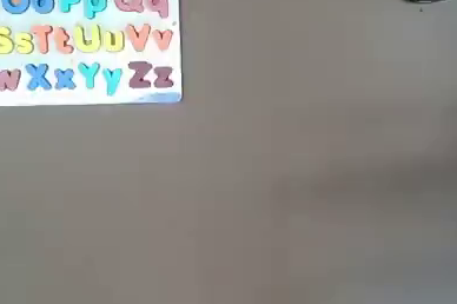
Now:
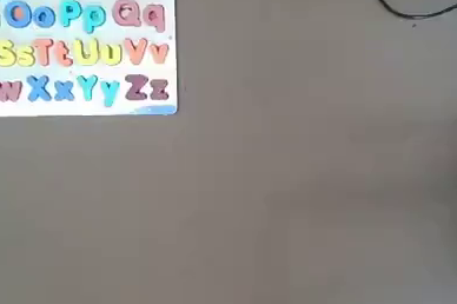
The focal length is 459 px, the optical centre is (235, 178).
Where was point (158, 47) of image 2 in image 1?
[162, 33]
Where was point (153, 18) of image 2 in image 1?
[156, 3]
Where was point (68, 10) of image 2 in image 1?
out of view
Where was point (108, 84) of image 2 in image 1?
[111, 71]
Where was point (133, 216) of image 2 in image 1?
[138, 206]
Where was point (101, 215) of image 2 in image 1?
[105, 206]
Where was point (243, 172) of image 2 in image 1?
[249, 160]
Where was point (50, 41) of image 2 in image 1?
[49, 28]
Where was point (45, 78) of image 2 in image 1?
[44, 66]
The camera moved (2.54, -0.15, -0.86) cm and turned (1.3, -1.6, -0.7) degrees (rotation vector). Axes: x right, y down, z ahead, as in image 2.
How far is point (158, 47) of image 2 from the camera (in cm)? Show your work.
Same point in image 1: (162, 33)
Lens distortion: small
With the camera's turn undone = (162, 33) rotated by (-1.3, 1.6, 0.7) degrees = (177, 44)
Shift in x = 177 - 158 = 19 px
Pixels from centre = 177 - 235 = -58 px
Depth = (focal length * move right - pixels from centre * move ahead) / shift = (459 * 2.54 - (-58) * (-0.86)) / 19 = (1165.86 - 49.88) / 19 = 1115.98 / 19 = 58.7 cm
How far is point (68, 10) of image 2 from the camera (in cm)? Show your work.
Same point in image 1: out of view, so can't triangulate
Estimated depth: about 57.6 cm
